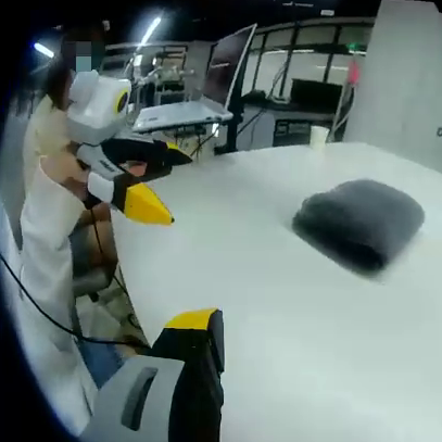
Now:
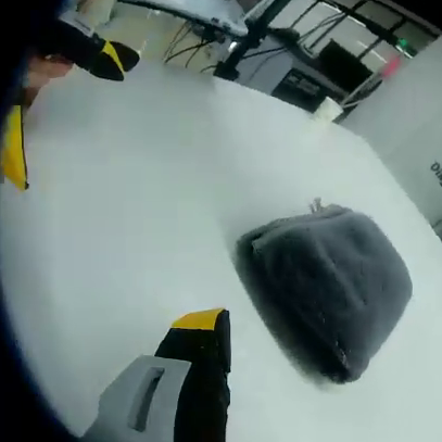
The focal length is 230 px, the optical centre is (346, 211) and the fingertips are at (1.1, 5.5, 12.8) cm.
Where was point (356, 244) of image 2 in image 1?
[364, 193]
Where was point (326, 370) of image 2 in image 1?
[370, 264]
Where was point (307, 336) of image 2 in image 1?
[352, 251]
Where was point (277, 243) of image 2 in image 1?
[311, 205]
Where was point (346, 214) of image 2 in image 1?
[353, 182]
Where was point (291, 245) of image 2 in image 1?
[320, 203]
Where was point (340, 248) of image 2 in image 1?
[352, 196]
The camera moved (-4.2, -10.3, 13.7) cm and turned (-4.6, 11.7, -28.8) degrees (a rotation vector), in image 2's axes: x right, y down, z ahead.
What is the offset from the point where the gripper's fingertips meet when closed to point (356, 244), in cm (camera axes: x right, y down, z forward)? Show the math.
Same point in image 1: (364, 193)
Lens distortion: small
Without the rotation = (364, 193) rotated by (4.6, -11.7, 28.8) degrees = (330, 174)
Disparity in y = 174 - 244 = -70 px
Pixels from centre = 174 - 211 = -37 px
Depth = (focal length * move down - pixels from centre * move ahead) / disparity = (230 * (-10.3) - (-37) * 13.7) / (-70) = (-2369 - (-506.9)) / (-70) = -1862.1 / (-70) = 26.6 cm
Right of the camera = (x - centre x) * depth / focal length = (356 - 346) * 26.6 / 230 = 1.2 cm
Down from the camera = (y - centre y) * depth / focal length = (244 - 211) * 26.6 / 230 = 3.8 cm
Offset = (right, down, depth) - fingertips = (1.2, 3.8, 26.6) - (1.1, 5.5, 12.8) = (0.1, -1.7, 13.8) cm
Would closing now pinch that exact spot? no
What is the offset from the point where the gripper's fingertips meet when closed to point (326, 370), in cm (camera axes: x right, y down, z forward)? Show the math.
Same point in image 1: (370, 264)
Lens distortion: too large to triangulate
Depth by eye: about 16.4 cm
Right of the camera: about -1.8 cm
Down from the camera: about 13.9 cm
Offset = (right, down, depth) - fingertips = (-1.8, 13.9, 16.4) - (1.1, 5.5, 12.8) = (-2.9, 8.4, 3.6) cm
Would closing now pinch that exact spot? no
